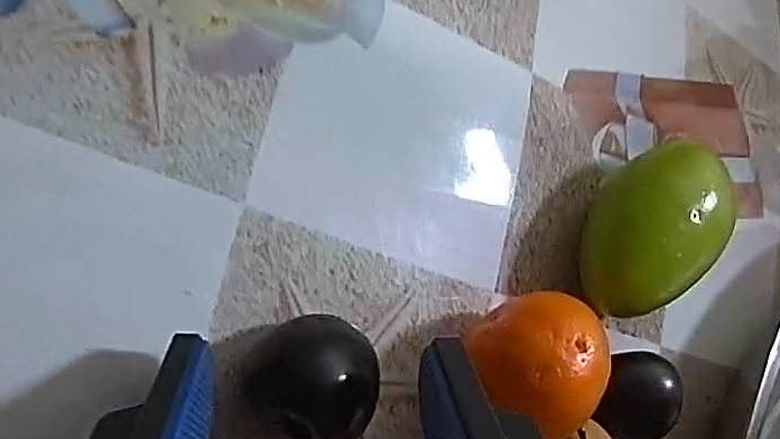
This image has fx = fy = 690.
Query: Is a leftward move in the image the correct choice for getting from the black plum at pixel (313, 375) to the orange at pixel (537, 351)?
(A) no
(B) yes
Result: A
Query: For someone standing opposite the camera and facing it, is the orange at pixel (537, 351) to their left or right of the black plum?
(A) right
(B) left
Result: B
